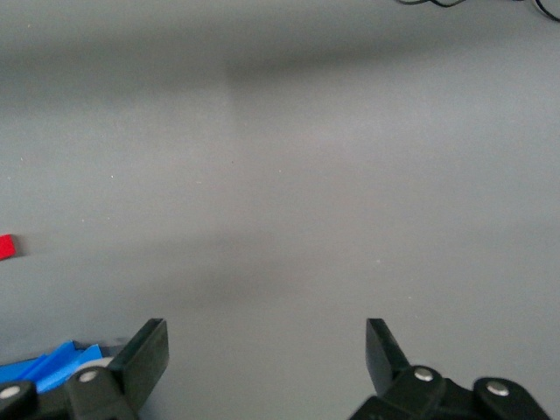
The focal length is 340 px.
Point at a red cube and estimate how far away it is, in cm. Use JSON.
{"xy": [6, 248], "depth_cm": 56.1}
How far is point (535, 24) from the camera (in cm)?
49.1
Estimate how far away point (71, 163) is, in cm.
54.1
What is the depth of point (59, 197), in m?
0.553
